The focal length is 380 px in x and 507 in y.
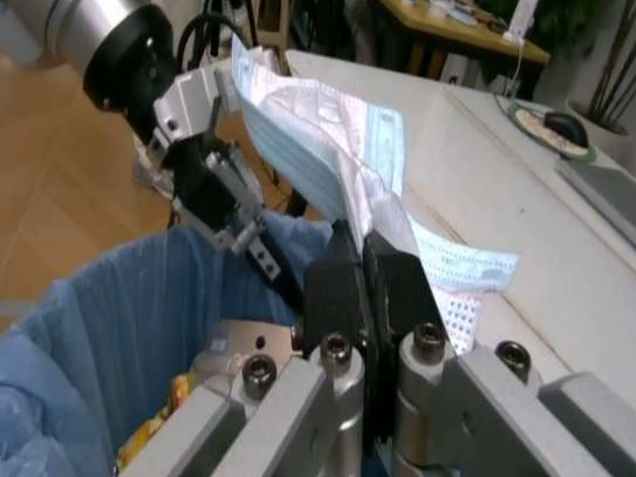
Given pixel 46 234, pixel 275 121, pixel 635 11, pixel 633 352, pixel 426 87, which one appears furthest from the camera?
pixel 635 11

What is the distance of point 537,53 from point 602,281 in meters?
1.529

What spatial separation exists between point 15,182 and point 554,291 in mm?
1724

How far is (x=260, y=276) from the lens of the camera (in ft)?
1.050

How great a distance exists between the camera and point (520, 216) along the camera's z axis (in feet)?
2.007

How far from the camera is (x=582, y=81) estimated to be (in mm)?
2688

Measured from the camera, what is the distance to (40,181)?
4.734 ft

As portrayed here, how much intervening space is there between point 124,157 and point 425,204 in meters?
1.501

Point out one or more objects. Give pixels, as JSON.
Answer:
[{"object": "flat packet", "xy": [330, 152]}]

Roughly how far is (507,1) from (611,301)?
2.487m

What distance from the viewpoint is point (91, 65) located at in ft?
0.876

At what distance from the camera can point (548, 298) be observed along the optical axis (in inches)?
19.16

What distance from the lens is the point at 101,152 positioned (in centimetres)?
163.5

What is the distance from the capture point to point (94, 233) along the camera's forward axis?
4.408 ft

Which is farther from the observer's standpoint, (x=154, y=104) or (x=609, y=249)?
(x=609, y=249)

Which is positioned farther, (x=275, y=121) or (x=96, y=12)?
(x=96, y=12)

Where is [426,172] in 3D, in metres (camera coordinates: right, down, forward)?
(0.181, -0.082, 0.631)

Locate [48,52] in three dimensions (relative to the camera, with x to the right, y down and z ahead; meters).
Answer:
(-0.203, -0.105, 0.282)
